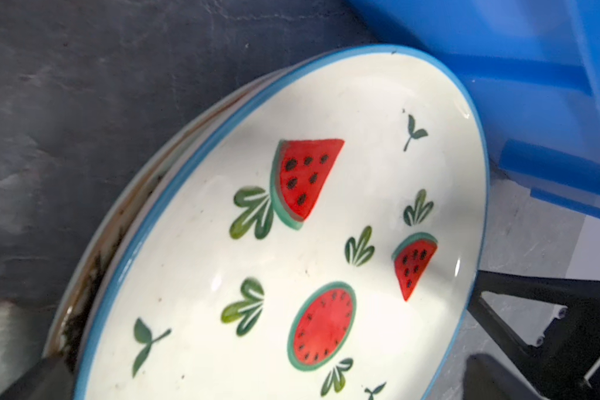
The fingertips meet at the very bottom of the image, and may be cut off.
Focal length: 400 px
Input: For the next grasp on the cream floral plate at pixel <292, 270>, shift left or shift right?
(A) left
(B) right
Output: (B) right
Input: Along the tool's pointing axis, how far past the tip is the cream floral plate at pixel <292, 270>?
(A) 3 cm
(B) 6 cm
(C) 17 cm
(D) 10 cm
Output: (B) 6 cm
